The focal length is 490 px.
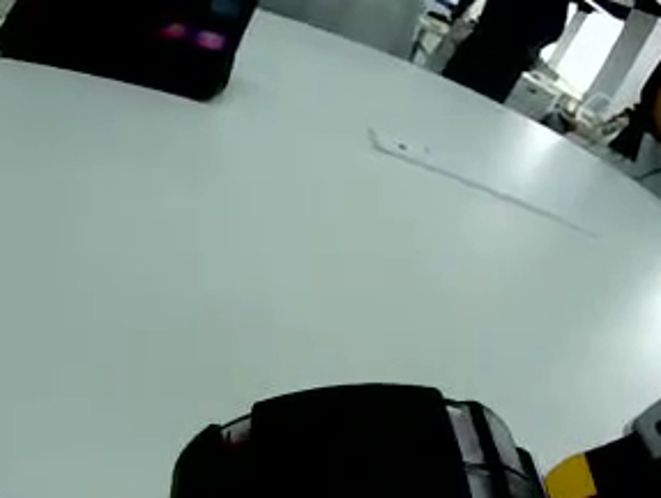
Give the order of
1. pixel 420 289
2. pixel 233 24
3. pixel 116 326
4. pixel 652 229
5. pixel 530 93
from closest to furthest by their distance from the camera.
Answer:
1. pixel 116 326
2. pixel 420 289
3. pixel 233 24
4. pixel 652 229
5. pixel 530 93

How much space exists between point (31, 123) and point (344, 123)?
314 millimetres

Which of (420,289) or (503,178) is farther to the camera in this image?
(503,178)

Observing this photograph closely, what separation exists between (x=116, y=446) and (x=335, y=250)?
0.182m

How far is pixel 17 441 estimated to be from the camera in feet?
0.436

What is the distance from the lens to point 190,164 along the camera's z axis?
32.3 cm

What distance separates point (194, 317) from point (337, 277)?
3.60 inches

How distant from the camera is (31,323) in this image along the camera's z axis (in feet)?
0.577

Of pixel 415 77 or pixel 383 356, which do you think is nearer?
pixel 383 356

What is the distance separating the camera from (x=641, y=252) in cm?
61.6

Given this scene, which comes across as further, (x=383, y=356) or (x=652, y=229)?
(x=652, y=229)

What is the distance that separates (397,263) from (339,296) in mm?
63

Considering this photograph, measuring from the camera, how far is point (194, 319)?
214mm

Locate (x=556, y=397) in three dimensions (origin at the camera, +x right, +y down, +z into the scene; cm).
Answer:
(13.4, 8.7, 25.7)

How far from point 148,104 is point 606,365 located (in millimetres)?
417

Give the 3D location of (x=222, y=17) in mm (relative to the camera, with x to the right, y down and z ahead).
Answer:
(-100, -210, 399)

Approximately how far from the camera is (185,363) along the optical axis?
0.192 m

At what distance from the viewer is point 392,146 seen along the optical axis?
1.634ft

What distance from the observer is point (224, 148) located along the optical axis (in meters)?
0.358

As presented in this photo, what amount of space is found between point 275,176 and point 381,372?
17.8 cm

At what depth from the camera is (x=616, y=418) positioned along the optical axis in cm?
26.0

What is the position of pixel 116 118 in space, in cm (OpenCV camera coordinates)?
(-16.6, -10.3, 34.3)

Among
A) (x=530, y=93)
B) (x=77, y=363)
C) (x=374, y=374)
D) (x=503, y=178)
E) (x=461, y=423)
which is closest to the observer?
(x=461, y=423)
